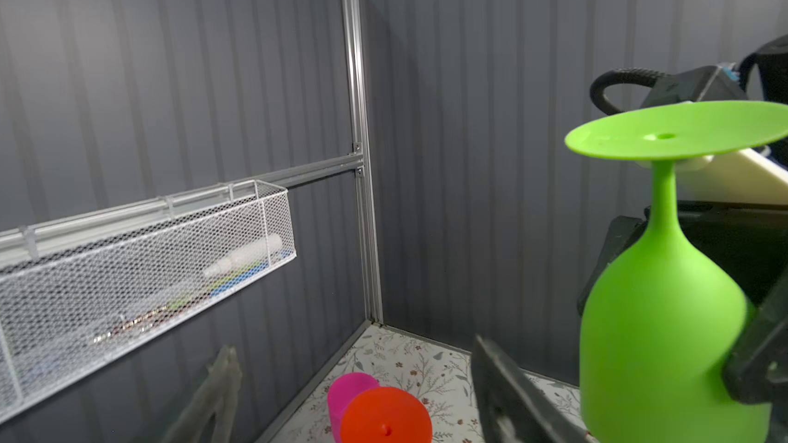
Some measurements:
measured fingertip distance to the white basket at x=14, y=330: 0.328 metres
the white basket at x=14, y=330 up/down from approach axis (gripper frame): down 0.128 metres
